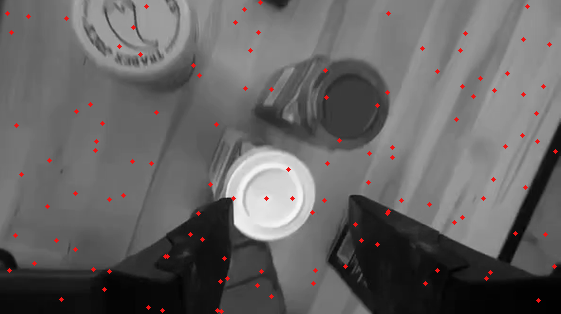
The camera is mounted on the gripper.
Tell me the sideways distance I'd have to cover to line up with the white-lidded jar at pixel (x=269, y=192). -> Best guess: 6 mm to the left.
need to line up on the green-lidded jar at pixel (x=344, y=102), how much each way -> Translate 31 mm to the right and 29 mm up.
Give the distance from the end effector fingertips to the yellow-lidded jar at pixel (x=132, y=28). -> Looks like 92 mm.
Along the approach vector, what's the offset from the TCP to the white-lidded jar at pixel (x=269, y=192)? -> Something like 27 mm.
